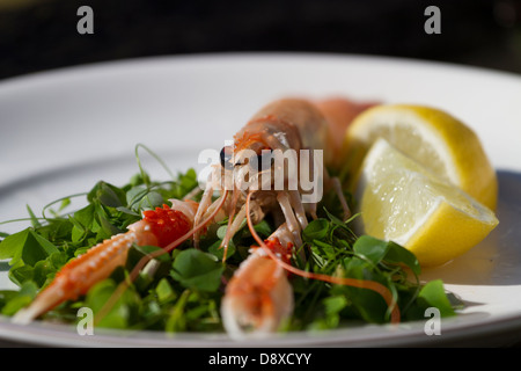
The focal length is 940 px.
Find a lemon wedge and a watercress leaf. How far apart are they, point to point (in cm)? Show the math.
Lemon wedge: at (427, 145), depth ≈ 37.0 cm
Watercress leaf: at (197, 270), depth ≈ 29.2 cm
Offset across the image ≈ 9.5 cm
Depth offset = 37.0 - 29.2 = 7.8 cm
Straight-line distance = √(offset across the image² + depth offset²) = √(9.5² + 7.8²) = 12.3 cm
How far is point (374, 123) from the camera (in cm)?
39.7
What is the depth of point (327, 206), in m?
0.35
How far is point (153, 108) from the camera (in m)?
0.48
